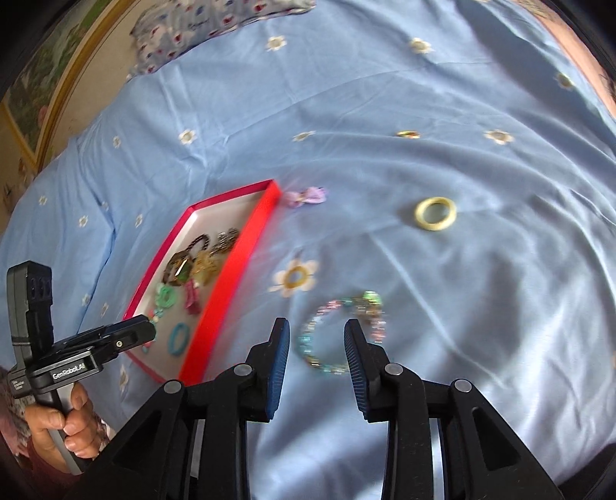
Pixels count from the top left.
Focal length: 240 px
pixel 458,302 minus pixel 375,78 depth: -21 centimeters.
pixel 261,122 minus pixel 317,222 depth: 20 centimeters.
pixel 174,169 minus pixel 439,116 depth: 24 centimeters.
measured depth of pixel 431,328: 14 centimeters.
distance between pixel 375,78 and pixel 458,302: 45 centimeters.
